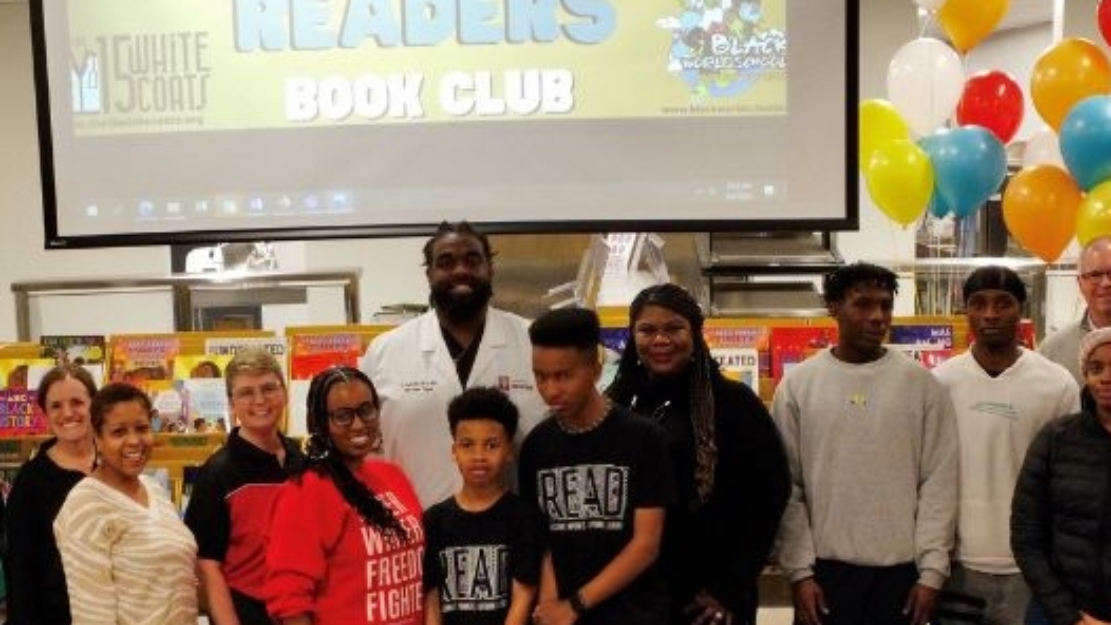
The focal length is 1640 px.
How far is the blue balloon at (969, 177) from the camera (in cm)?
582.8
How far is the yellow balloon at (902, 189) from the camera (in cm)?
588.3
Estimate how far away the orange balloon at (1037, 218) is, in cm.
588.3
